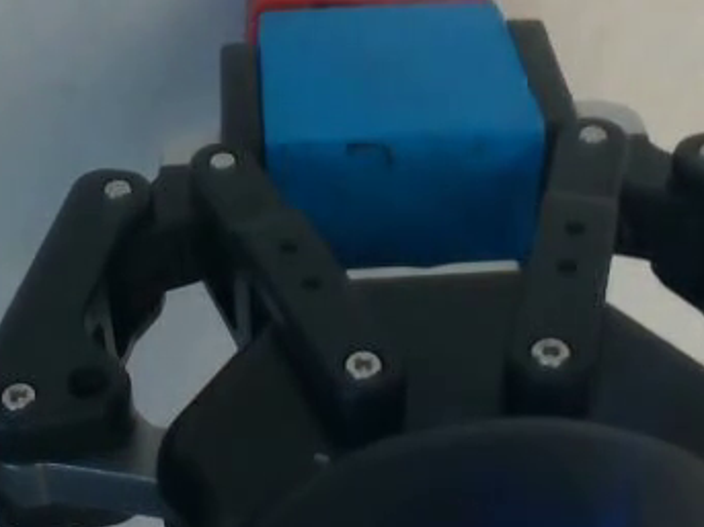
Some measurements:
- Compute the depth of point 126,1 in camera coordinates. (in inches) Format: JSON
- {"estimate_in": 12.4}
- What distance separates point 33,392 from the camera? (in inches) Format: JSON
- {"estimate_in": 5.9}
- Tell me how far it is between point 372,413 and point 126,1. (in inches) Format: JSON
- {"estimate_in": 8.1}
- Distance from camera to point 444,288: does it exceed 10 inches? Format: JSON
- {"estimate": false}
